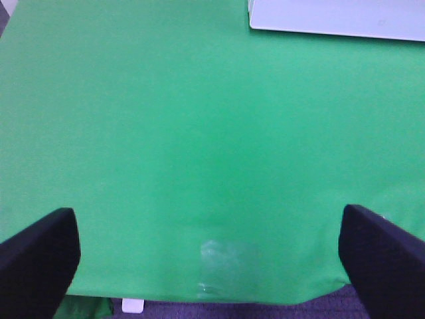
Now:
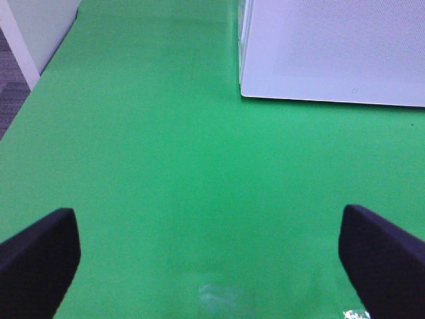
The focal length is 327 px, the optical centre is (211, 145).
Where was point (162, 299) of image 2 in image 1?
[163, 254]
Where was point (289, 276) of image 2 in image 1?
[294, 232]
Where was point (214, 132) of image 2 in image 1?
[218, 72]
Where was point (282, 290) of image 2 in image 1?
[286, 245]
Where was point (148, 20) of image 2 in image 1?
out of view
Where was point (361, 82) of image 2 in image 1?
[390, 13]
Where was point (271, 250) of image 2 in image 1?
[277, 204]
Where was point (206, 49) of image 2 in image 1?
out of view
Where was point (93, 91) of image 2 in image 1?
[77, 19]
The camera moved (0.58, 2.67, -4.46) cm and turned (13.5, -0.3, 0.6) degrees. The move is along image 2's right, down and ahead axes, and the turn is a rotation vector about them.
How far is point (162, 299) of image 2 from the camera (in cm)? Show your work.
Match in image 1: (163, 254)
Lens distortion: small
With the camera's turn undone = (163, 254) rotated by (-13.5, 0.3, -0.6) degrees = (161, 349)
Disparity in y = 349 − 299 = 50 px
Pixels from centre = 349 − 145 = 204 px
Depth = (focal length × move down − pixels from centre × move ahead) / disparity = (327 × 2.67 − 204 × (-4.46)) / 50 = (873.09 − (-909.84)) / 50 = 1782.93 / 50 = 35.7 cm
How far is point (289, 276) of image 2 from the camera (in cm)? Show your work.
Match in image 1: (294, 232)
Lens distortion: small
With the camera's turn undone = (294, 232) rotated by (-13.5, 0.3, -0.6) degrees = (306, 321)
Disparity in y = 321 − 276 = 45 px
Pixels from centre = 321 − 145 = 176 px
Depth = (focal length × move down − pixels from centre × move ahead) / disparity = (327 × 2.67 − 176 × (-4.46)) / 45 = (873.09 − (-784.96)) / 45 = 1658.05 / 45 = 36.8 cm
